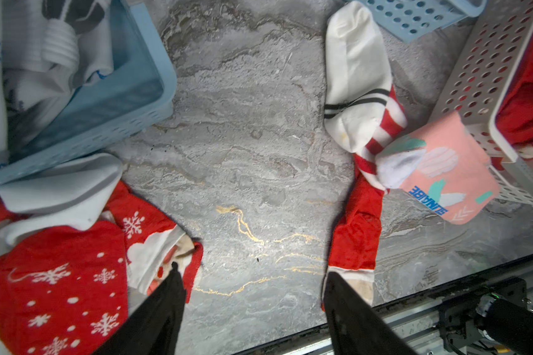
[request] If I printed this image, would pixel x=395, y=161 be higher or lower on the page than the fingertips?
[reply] Higher
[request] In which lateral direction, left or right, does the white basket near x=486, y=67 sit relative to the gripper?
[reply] Right
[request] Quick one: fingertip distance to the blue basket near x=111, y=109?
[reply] 21.2cm
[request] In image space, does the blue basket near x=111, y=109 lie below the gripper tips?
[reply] No
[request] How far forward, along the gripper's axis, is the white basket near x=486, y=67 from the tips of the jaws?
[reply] 24.1cm
